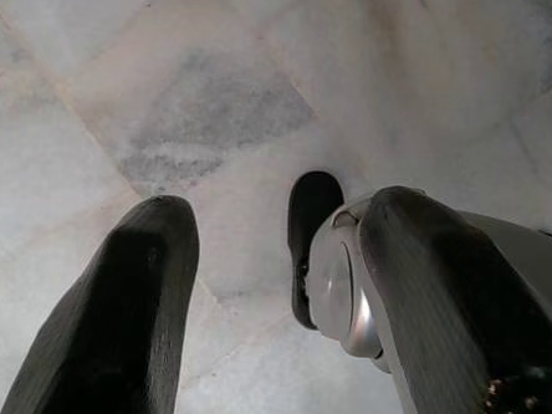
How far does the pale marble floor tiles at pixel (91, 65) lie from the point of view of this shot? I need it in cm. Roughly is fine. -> 66 cm
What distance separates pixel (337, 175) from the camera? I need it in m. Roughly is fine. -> 0.67 m
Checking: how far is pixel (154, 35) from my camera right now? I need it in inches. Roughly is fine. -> 26 in
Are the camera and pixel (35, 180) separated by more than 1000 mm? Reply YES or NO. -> NO
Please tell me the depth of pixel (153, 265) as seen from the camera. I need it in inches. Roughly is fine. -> 3 in
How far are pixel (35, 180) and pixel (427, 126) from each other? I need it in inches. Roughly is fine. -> 21 in
